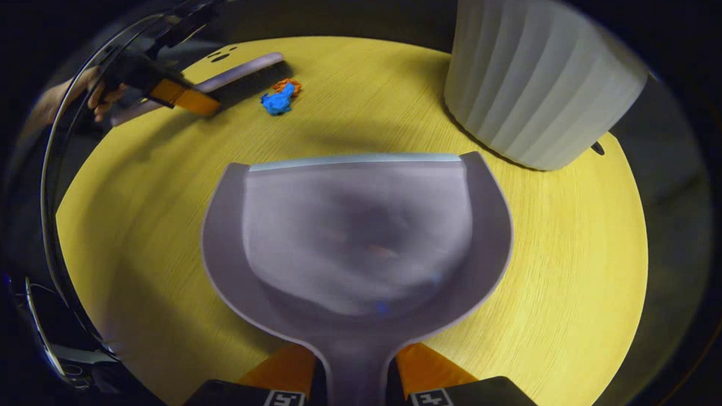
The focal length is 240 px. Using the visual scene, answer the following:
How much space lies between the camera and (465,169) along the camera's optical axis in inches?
6.90

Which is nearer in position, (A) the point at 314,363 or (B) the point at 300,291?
(A) the point at 314,363

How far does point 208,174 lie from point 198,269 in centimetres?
11.2

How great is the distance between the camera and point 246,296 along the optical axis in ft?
0.396

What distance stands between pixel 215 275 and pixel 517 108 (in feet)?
0.887

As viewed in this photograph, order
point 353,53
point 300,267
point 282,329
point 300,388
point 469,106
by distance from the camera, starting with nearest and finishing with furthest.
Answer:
point 300,388
point 282,329
point 300,267
point 469,106
point 353,53

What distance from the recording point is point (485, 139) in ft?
0.700

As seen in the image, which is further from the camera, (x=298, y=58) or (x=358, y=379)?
(x=298, y=58)

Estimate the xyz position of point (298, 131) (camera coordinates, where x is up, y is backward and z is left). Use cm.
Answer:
(8.6, -23.3, 6.4)

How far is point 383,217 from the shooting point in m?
0.165

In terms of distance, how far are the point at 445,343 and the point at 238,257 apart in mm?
160

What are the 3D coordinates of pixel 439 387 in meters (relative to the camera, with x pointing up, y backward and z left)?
(-0.080, -0.062, -0.032)

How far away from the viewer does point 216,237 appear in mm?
137

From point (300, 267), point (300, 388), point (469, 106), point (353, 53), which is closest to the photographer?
point (300, 388)

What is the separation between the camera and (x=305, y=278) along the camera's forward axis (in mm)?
148

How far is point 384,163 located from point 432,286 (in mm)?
106

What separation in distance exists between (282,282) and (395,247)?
3.23 inches

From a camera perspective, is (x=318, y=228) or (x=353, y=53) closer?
(x=318, y=228)

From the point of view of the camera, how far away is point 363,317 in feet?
0.442

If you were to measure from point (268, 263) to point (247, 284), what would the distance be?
2.4 centimetres

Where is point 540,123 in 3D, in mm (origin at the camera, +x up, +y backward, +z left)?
(86, -155, -158)

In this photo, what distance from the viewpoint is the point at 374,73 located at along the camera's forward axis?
0.953ft

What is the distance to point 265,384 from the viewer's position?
0.210 ft
